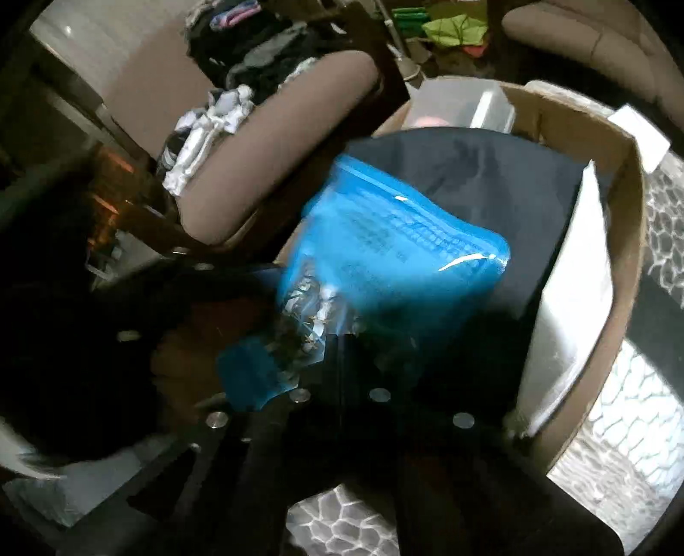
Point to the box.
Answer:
(617, 282)

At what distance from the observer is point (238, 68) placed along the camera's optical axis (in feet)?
1.801

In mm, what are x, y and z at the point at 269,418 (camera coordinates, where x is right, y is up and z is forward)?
(-22, -42, 70)

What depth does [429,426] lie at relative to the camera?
2.60 inches

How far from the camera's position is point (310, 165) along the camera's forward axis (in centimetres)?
67.5

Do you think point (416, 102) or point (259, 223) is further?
point (259, 223)

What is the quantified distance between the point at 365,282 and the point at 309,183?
657mm

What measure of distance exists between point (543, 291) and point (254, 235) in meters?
0.697

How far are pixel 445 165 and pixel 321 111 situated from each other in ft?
1.986

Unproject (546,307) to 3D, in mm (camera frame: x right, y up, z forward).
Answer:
(79, -12, 80)

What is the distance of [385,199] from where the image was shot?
109 millimetres

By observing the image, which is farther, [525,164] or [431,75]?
[431,75]

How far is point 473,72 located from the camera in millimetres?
856

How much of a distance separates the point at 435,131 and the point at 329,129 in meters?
0.603

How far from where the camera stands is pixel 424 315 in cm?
10.4

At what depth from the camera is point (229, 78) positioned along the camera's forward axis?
1.909ft

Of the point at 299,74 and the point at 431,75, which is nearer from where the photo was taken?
the point at 299,74

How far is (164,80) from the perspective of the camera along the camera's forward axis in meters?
0.611
